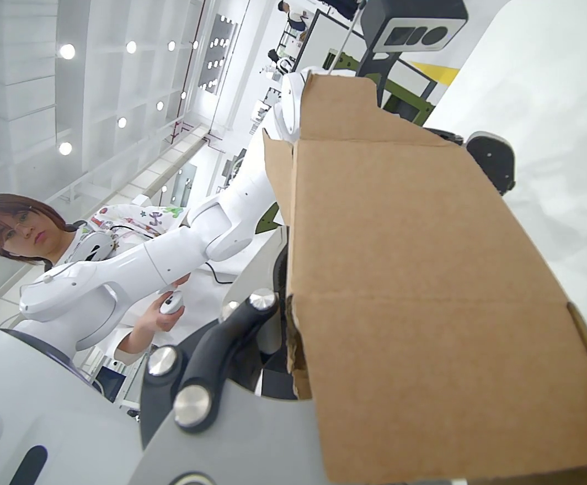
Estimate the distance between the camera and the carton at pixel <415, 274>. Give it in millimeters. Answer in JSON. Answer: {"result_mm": 71}
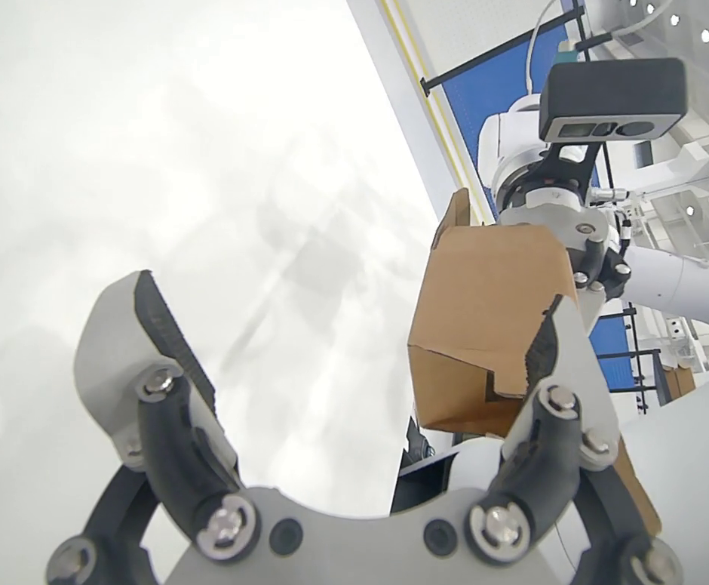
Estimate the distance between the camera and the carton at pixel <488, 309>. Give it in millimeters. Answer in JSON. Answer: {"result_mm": 177}
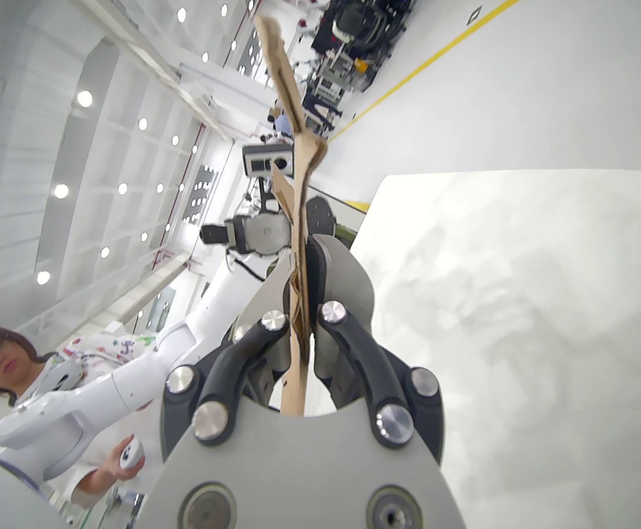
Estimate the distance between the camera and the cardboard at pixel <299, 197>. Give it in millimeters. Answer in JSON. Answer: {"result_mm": 97}
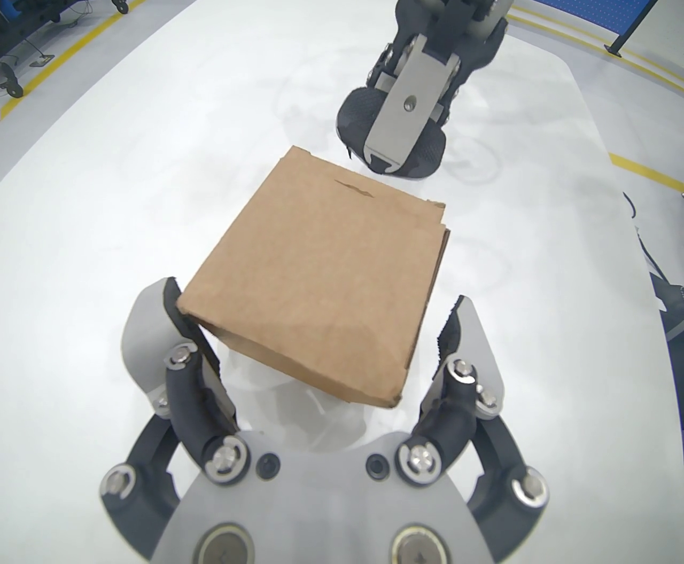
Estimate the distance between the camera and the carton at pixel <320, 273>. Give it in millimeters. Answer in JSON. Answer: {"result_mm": 95}
